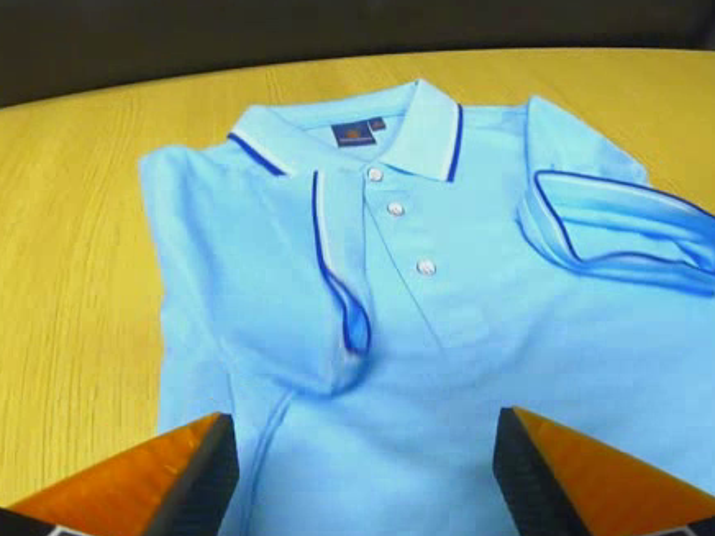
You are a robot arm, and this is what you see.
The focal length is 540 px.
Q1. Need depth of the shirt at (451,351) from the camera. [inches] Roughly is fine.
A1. around 9 in

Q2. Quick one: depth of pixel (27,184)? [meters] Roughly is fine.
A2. around 0.31 m

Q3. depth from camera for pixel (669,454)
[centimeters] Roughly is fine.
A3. around 18 cm

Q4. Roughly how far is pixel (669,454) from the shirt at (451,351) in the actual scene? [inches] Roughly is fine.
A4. around 4 in

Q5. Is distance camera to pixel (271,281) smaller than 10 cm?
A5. no

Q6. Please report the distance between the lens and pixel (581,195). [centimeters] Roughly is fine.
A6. around 27 cm

